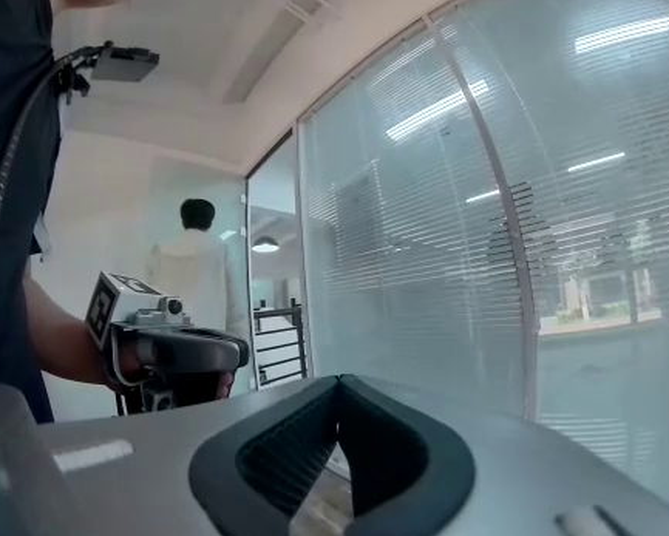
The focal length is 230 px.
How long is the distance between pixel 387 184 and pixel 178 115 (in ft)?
8.11

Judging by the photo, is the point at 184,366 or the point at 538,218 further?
the point at 538,218

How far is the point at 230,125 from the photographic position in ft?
7.75

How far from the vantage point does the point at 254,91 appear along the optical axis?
2371mm

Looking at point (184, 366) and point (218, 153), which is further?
point (218, 153)

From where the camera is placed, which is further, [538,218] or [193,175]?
[193,175]

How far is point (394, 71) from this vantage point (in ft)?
3.31

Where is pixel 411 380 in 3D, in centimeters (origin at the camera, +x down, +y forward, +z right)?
(46.4, 88.1, 31.3)

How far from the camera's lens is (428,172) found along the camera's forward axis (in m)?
0.88

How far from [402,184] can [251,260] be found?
5.503 ft

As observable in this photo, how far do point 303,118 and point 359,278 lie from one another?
1.31 meters

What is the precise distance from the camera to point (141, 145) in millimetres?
1656

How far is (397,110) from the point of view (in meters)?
1.00

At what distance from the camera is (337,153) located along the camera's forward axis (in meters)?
1.29

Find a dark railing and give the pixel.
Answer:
(298, 335)

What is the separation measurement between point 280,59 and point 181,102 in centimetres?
119.9

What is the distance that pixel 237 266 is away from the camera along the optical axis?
2.11 metres

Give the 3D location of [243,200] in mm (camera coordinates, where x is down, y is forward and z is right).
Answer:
(-694, 2275, -937)
